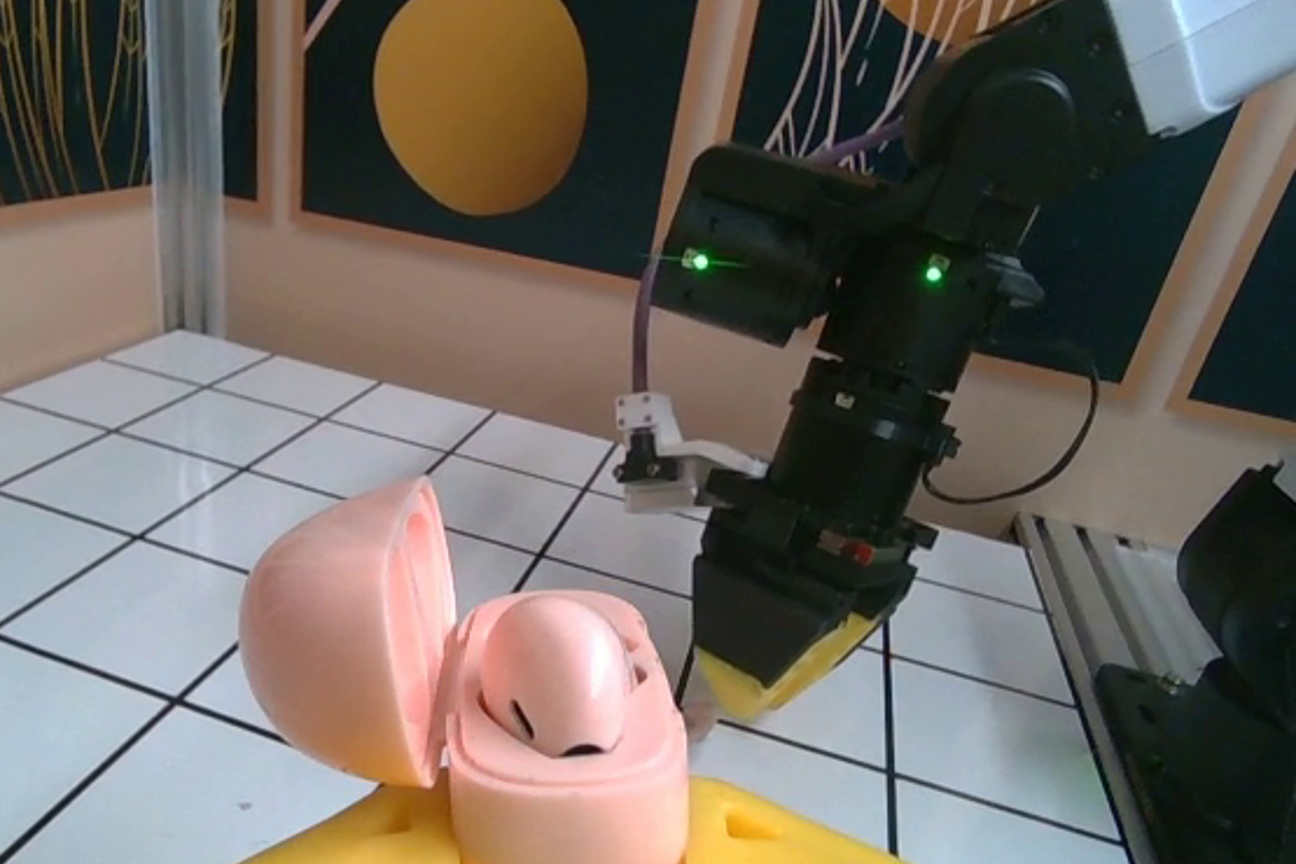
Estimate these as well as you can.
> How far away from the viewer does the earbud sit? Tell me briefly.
About 7.5 cm.
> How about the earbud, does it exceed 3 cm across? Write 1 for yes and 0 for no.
0
